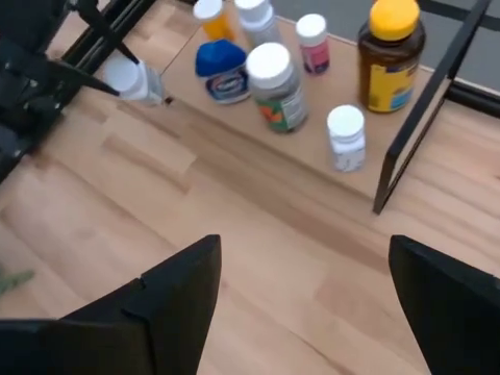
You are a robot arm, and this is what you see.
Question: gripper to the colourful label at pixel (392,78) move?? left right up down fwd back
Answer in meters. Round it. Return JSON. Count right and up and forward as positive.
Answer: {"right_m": 0.12, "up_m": 0.04, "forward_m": 0.30}

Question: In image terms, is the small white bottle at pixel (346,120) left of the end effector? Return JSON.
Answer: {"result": false}

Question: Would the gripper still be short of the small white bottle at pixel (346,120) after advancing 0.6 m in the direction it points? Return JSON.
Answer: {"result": false}

